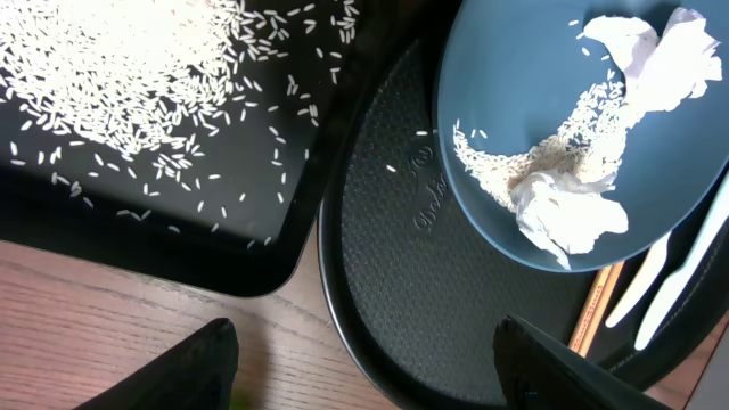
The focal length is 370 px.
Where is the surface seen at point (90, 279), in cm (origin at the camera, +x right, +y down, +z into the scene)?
(-16.1, 4.3, 21.2)

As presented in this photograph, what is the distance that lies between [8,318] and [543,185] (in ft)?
1.06

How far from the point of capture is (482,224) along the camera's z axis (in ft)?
0.69

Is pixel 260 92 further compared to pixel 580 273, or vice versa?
pixel 580 273

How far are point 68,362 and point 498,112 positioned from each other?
1.007 feet

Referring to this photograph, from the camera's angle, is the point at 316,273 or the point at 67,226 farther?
the point at 316,273

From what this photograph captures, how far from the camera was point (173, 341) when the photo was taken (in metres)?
0.23

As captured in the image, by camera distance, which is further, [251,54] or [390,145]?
[390,145]

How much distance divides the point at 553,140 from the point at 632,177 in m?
0.06

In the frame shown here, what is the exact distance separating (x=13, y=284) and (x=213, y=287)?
0.394 feet

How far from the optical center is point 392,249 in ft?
0.80

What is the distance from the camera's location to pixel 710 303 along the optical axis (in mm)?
308

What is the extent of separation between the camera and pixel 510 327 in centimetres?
9.2

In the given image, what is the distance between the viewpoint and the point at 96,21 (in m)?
0.18

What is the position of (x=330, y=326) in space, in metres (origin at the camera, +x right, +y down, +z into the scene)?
(-0.025, 0.083, 0.255)

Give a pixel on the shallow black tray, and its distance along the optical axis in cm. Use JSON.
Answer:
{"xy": [149, 216], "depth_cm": 20.8}

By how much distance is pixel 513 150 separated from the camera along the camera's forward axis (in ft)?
0.80

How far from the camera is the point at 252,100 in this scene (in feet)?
0.67
